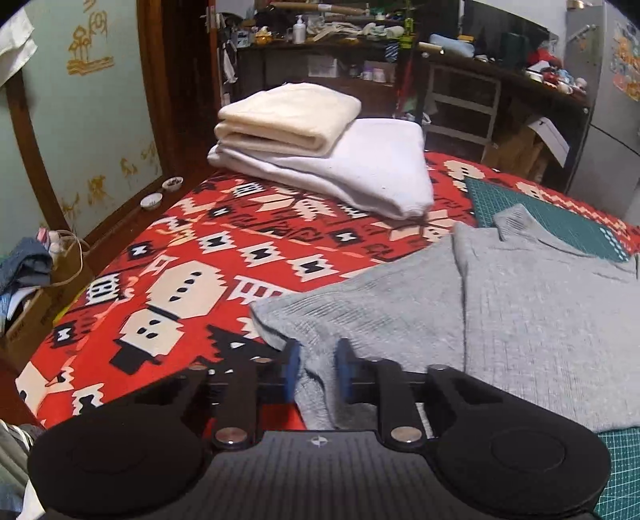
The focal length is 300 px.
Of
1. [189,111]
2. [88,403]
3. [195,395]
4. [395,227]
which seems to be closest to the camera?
[195,395]

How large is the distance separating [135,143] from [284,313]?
1.486 metres

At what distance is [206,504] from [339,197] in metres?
0.285

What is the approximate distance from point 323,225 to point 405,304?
11.3cm

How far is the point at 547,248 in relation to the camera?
0.237 meters

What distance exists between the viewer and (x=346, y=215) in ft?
0.929

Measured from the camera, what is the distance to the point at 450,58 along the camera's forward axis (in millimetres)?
1074

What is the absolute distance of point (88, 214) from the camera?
1.011 m

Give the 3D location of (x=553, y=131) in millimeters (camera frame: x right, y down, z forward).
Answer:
(1247, -783, 1085)

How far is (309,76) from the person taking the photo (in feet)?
4.968

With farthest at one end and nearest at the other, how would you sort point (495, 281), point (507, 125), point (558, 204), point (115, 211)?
point (507, 125)
point (115, 211)
point (558, 204)
point (495, 281)

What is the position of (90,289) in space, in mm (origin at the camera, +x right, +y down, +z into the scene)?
(-197, 10, 198)

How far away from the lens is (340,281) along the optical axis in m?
0.215

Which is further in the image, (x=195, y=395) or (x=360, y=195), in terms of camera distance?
(x=360, y=195)

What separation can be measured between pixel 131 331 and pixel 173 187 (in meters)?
1.436

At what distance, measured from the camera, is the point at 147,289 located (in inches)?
7.93

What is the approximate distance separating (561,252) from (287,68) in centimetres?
216.1

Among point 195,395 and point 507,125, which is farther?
point 507,125

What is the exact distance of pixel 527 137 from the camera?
1.225m

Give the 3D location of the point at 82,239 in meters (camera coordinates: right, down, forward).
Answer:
(-1.045, -0.164, 0.989)

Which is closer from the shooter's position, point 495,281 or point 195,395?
point 195,395

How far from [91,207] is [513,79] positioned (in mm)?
2150

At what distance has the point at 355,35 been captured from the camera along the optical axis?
4.007ft
